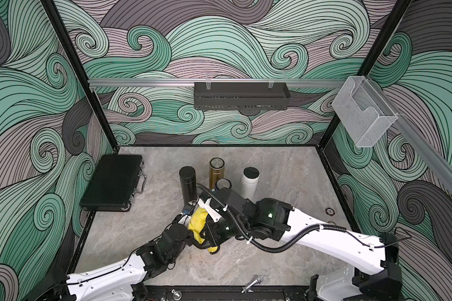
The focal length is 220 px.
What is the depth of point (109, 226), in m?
0.929
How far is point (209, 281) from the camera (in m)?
0.794
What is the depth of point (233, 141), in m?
1.265
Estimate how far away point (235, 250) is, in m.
0.865
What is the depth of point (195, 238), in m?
0.619
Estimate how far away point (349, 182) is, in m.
1.050
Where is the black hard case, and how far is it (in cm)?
(116, 178), 102.3 cm
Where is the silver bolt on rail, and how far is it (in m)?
(248, 288), 0.767 m
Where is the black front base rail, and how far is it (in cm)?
(191, 297), 76.1 cm
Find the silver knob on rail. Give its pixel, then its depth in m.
(177, 296), 0.725 m
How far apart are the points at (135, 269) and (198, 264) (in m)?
0.339
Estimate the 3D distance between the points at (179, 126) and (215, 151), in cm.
24.4
